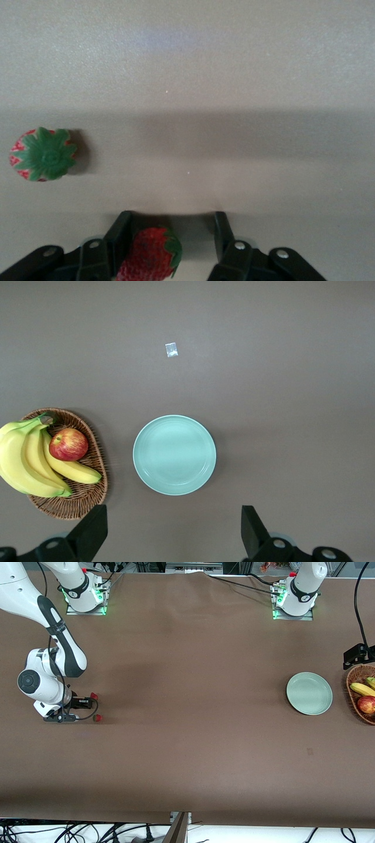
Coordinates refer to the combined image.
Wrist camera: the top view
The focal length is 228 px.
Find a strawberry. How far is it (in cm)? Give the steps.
Position in the image: (149, 258)
Edges: (128, 253), (181, 253)
Size in the image = 181 - 128 = 53 px
Physical size ~ 3.2 cm
Distance = focal length * physical size / size in the image = 228 * 3.2 / 53 = 13.8 cm
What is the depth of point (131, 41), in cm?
12.7
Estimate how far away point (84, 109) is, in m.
0.136
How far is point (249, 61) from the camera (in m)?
0.127
